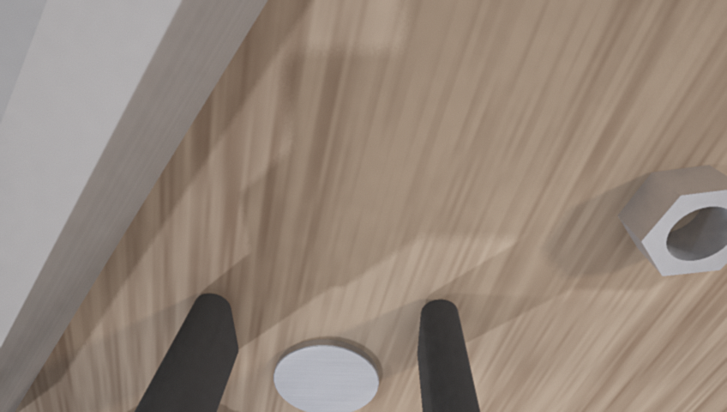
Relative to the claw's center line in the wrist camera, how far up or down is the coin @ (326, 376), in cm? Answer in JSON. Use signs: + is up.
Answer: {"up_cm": -1.4}
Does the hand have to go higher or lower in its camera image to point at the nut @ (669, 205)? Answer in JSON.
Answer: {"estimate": "up"}
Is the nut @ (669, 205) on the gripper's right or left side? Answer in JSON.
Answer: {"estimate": "right"}
